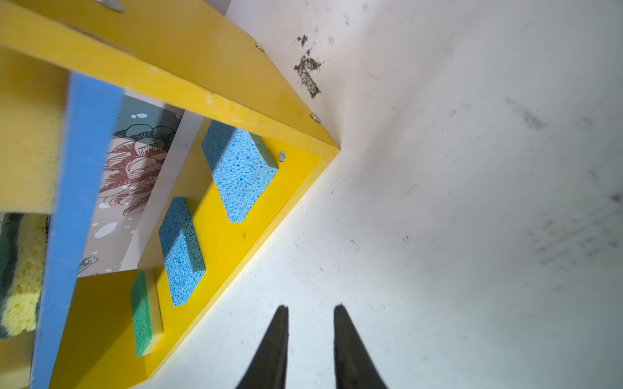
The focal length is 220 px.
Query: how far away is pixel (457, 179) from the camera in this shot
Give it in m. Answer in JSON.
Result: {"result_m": 0.123}
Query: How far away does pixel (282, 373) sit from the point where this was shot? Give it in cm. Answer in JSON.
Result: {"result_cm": 7.9}
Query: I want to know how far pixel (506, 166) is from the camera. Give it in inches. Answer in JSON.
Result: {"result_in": 4.3}
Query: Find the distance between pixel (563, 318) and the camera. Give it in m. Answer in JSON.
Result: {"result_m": 0.094}
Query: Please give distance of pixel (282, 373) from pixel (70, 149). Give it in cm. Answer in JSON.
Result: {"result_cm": 11.4}
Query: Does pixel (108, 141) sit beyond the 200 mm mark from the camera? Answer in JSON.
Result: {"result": false}
